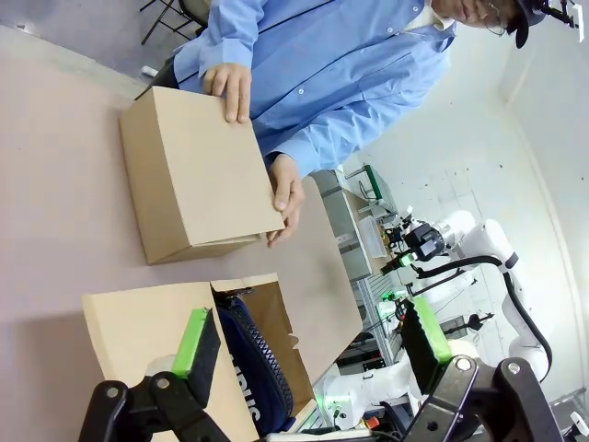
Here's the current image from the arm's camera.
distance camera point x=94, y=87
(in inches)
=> About 16.9 inches
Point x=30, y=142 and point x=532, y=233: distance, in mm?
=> About 3696 millimetres
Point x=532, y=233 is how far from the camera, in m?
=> About 2.789 metres
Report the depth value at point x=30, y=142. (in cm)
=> About 30.7 centimetres
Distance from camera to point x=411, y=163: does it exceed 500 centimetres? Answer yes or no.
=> No
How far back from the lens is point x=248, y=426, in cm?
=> About 35.1 centimetres
